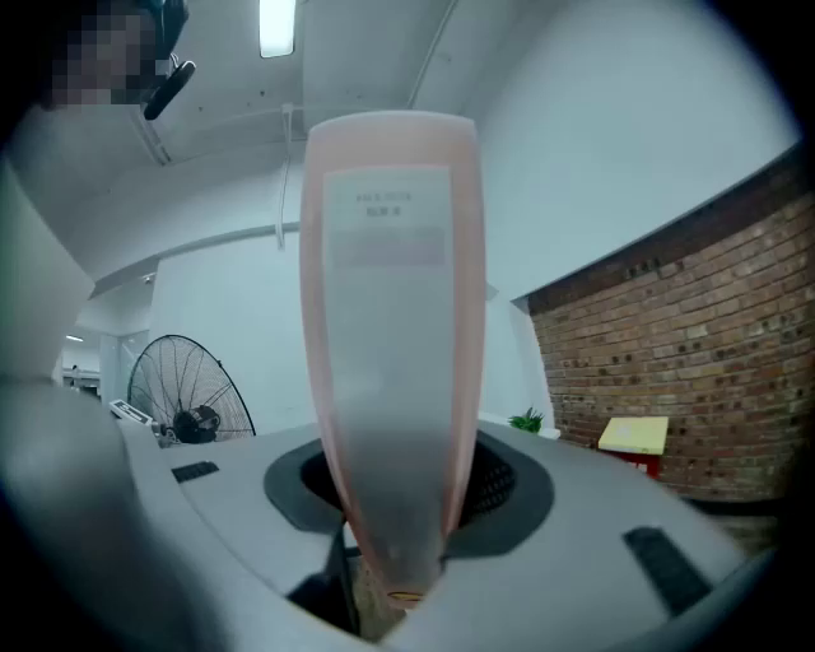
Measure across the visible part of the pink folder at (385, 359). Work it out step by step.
True span ~ 5.3 cm
Edges: (307, 359), (483, 359)
Span in the image = 483 - 307 = 176 px
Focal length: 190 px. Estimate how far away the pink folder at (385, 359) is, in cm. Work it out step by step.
Distance = focal length * true span / span in the image = 190 * 5.3 / 176 = 5.7 cm
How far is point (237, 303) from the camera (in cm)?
86.6
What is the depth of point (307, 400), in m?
0.892
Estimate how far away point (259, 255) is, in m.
0.951
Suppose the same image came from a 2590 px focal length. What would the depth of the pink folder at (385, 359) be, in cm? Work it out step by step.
Distance = focal length * true span / span in the image = 2590 * 5.3 / 176 = 78.0 cm
